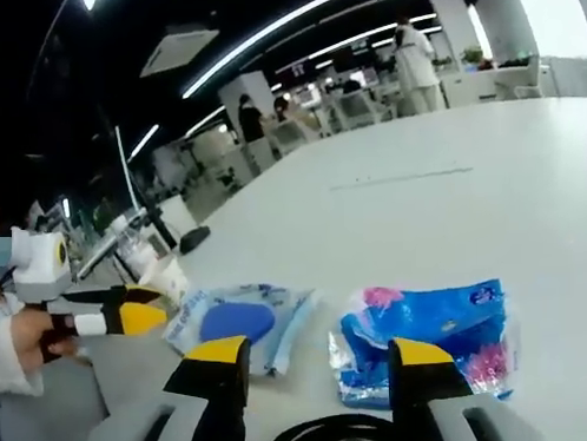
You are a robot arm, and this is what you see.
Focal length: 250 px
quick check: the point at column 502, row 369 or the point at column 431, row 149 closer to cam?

That's the point at column 502, row 369.

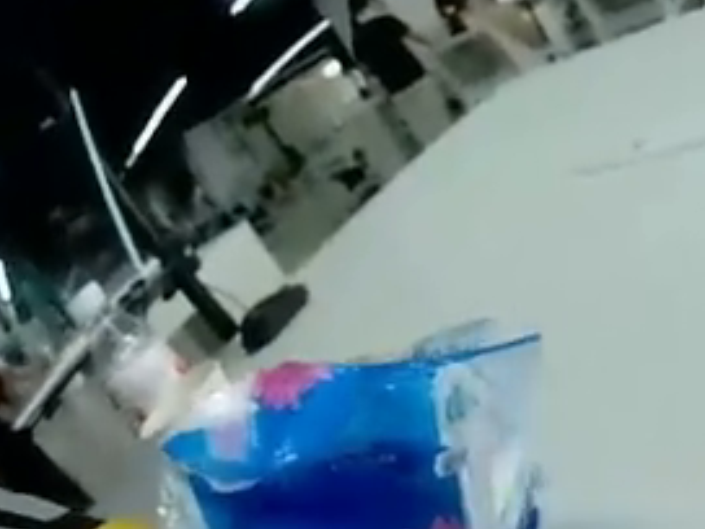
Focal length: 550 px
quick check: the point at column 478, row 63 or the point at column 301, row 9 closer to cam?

That's the point at column 478, row 63.

